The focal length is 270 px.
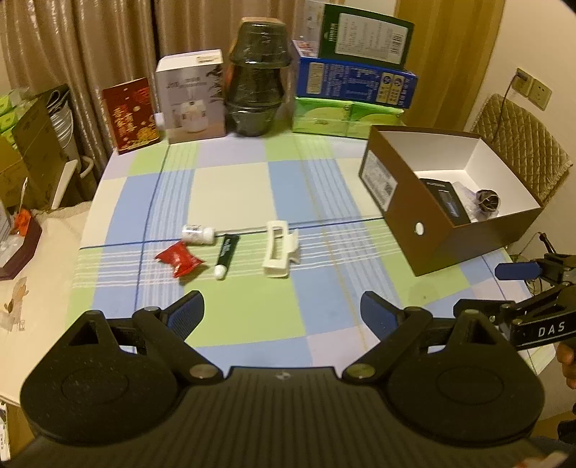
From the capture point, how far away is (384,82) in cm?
49.9

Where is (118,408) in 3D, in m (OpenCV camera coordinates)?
(-0.036, 0.039, 0.040)

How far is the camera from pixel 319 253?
0.393 meters

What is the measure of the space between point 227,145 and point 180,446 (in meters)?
0.574

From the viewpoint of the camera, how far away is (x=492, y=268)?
38.4cm

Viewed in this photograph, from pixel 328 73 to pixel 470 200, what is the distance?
40.1 cm

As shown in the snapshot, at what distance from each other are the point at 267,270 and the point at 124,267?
21.7cm

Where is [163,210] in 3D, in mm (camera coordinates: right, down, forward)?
(-201, -30, 425)

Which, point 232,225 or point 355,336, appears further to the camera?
point 232,225

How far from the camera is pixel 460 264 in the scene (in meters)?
0.390

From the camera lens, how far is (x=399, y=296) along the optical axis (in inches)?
13.77

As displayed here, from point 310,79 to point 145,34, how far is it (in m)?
1.135

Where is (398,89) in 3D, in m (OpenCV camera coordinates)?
(0.265, -0.316, 0.511)

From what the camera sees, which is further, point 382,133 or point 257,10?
point 257,10

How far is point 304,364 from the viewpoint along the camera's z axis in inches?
11.18

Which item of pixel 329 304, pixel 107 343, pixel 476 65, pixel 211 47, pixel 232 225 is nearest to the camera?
pixel 107 343

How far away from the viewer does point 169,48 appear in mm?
1093

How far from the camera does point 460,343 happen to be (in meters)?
0.062

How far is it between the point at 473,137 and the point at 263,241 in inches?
21.43

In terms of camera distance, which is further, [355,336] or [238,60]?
[238,60]

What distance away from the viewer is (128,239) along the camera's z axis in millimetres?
380

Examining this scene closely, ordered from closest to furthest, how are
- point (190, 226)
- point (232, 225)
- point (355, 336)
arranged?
point (355, 336) < point (190, 226) < point (232, 225)

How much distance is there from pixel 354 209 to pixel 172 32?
1.345 metres
